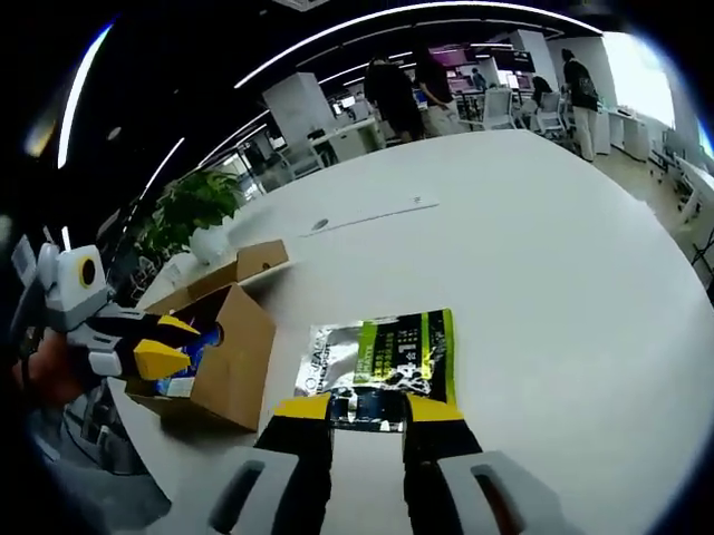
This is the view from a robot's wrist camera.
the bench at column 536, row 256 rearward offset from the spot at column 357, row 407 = 38 mm
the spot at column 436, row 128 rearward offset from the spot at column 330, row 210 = 1573 mm
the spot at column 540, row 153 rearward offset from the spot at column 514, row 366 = 267 mm
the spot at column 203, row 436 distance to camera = 208 mm
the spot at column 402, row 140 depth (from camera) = 2509 mm
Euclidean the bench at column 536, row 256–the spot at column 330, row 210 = 453 mm
